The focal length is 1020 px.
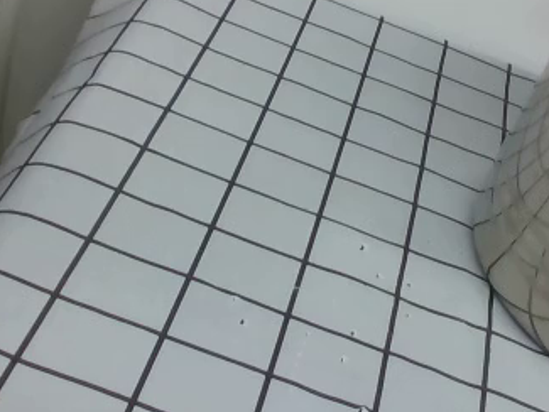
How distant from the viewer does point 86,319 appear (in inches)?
17.98

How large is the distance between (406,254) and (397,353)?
3.18 inches

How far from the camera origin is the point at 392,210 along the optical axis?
0.593 m

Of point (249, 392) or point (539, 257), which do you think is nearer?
point (249, 392)

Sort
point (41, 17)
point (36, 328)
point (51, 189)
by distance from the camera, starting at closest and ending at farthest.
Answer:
point (36, 328)
point (51, 189)
point (41, 17)

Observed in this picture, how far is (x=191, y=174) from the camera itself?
561 mm

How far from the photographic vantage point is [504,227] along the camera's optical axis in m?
0.551

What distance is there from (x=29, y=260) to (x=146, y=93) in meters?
0.171

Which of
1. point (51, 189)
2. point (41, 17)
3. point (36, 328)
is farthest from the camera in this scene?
point (41, 17)

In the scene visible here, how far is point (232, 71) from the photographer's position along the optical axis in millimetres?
661

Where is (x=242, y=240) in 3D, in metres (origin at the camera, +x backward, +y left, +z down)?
(-0.531, 0.017, 0.018)

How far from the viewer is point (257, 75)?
0.668 meters

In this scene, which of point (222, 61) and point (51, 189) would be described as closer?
point (51, 189)

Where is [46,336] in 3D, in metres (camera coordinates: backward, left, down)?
(-0.442, 0.099, 0.057)

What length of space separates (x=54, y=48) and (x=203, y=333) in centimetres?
40.2

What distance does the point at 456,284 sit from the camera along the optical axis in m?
0.555

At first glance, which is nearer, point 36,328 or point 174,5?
point 36,328

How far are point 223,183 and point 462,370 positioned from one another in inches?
6.53

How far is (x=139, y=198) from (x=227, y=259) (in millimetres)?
57

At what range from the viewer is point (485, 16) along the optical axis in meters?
0.748

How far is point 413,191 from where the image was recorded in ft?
2.010

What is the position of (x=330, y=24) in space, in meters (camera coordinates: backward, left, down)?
(-0.754, -0.041, -0.132)

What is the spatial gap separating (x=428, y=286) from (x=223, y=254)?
0.374 feet
